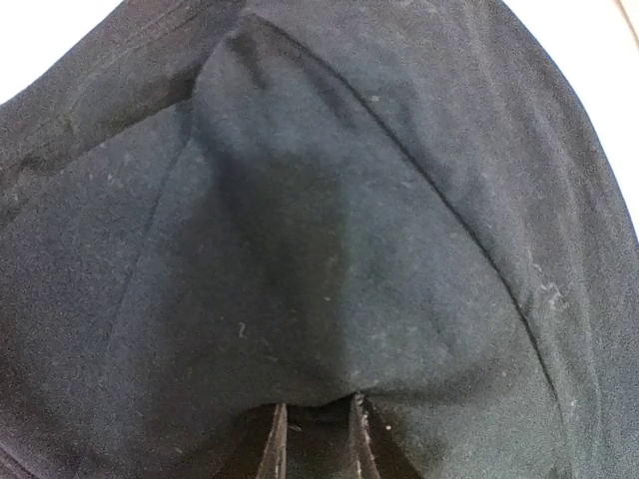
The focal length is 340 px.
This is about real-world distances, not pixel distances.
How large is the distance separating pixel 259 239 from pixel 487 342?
8.6 centimetres

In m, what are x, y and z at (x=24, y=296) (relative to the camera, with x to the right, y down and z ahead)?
(-0.107, 0.023, 0.091)

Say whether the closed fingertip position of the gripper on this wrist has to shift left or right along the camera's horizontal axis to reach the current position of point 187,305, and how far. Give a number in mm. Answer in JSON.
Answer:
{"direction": "left", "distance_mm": 40}

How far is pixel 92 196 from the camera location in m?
0.095

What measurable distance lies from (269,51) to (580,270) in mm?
145

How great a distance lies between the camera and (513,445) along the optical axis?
0.347ft

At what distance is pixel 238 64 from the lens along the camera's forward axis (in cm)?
9.7

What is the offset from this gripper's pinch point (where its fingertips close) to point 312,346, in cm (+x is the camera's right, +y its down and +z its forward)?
(-0.2, -1.9, 0.4)

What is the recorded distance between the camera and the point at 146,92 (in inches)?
3.79

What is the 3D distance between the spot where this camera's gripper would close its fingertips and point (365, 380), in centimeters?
1.7

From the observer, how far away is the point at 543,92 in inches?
4.26

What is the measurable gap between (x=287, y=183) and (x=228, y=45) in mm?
51

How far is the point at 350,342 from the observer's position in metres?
0.100

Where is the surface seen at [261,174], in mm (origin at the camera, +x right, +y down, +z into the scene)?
(-17, -18, 98)

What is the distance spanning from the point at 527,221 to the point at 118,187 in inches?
5.58

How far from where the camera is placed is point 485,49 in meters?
0.106

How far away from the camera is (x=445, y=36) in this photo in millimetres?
104

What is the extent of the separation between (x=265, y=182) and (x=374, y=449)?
79 mm

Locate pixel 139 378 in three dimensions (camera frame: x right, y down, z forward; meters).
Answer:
(-0.057, 0.046, 0.092)

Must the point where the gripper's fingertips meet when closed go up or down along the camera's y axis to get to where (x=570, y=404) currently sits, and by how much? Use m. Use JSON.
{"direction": "down", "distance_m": 0.025}

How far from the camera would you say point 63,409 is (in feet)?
0.291

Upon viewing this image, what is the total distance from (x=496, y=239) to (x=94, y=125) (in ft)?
0.473
